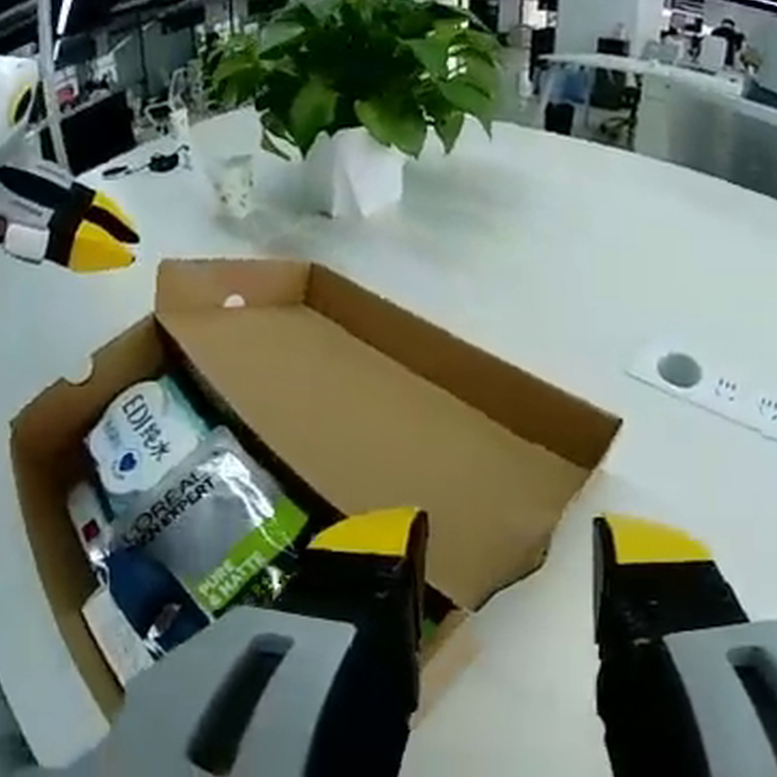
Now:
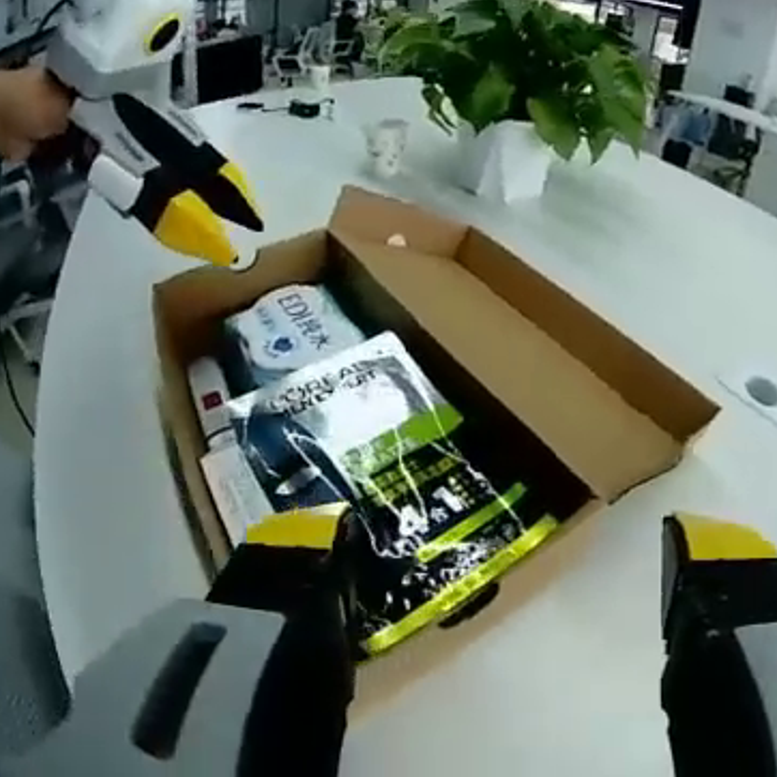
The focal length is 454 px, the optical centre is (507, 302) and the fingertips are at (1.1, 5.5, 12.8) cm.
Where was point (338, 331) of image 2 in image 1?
[176, 434]
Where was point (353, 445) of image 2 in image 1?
[204, 571]
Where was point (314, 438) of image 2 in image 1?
[169, 570]
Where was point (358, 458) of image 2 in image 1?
[212, 585]
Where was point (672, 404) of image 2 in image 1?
[567, 427]
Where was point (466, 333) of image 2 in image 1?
[319, 395]
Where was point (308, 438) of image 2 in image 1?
[163, 571]
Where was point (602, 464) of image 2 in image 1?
[469, 550]
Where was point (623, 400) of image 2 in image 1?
[509, 431]
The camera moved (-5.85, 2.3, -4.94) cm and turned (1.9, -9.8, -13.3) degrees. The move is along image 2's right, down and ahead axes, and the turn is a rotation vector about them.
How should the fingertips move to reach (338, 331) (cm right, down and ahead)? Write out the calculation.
Same point in image 1: (176, 434)
Lens distortion: too large to triangulate
Depth by eye ≈ 28.5 cm
Right of the camera ≈ -11.2 cm
Down from the camera ≈ 1.9 cm
From the fingertips = (right, down, depth) - fingertips = (-11.2, 1.9, 28.5) - (1.1, 5.5, 12.8) = (-12.3, -3.6, 15.7) cm
Between the fingers? no
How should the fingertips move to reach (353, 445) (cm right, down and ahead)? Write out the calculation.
Same point in image 1: (204, 571)
Lens distortion: too large to triangulate
Depth by eye ≈ 21.5 cm
Right of the camera ≈ -7.9 cm
Down from the camera ≈ 7.3 cm
From the fingertips = (right, down, depth) - fingertips = (-7.9, 7.3, 21.5) - (1.1, 5.5, 12.8) = (-9.0, 1.8, 8.7) cm
Between the fingers? no
